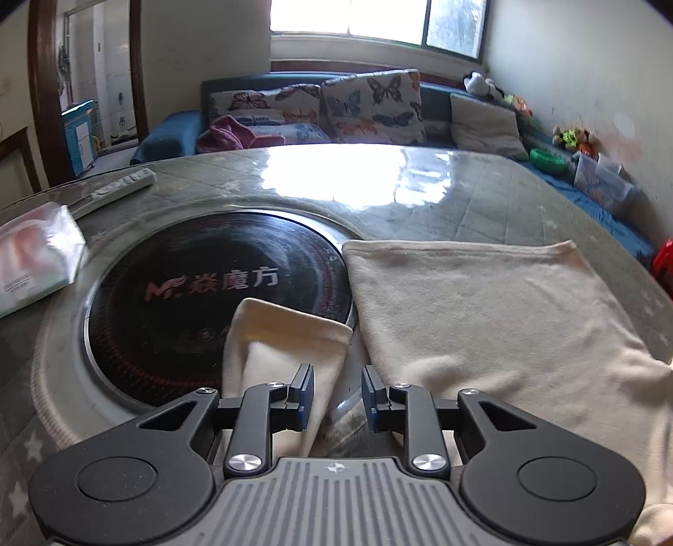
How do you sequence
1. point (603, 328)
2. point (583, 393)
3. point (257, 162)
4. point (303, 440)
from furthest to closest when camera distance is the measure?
point (257, 162) > point (603, 328) > point (583, 393) > point (303, 440)

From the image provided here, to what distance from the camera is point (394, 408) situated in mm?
98

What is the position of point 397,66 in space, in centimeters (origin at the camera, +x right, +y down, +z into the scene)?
(51.1, -178.0, 225.1)

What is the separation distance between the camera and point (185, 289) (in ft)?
0.759

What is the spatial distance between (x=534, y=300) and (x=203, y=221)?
32.9 cm

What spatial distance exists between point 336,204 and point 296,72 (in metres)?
1.732

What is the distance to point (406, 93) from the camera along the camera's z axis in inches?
65.09

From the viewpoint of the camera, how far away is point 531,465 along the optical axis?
0.048m

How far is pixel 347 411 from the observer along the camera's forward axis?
16.2 centimetres

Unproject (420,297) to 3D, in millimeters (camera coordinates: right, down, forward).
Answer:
(62, 18, 229)

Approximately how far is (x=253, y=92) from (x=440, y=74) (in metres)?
1.865

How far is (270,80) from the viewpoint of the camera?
151.8 centimetres

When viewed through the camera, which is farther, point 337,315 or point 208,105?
point 208,105

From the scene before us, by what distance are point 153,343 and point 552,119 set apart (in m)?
2.820

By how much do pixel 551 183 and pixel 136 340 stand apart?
2068 mm

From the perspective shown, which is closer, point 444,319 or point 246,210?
point 444,319

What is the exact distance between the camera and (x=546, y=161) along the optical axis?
165.6 centimetres

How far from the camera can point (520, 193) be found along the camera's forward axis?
17.67 inches

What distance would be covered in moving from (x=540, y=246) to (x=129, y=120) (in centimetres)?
437.6

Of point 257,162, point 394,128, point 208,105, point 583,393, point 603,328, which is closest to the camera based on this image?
point 583,393

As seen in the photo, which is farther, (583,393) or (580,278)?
(580,278)

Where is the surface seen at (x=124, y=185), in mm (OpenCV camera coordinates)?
(-286, -124, 347)

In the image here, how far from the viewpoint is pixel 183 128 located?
1125 millimetres
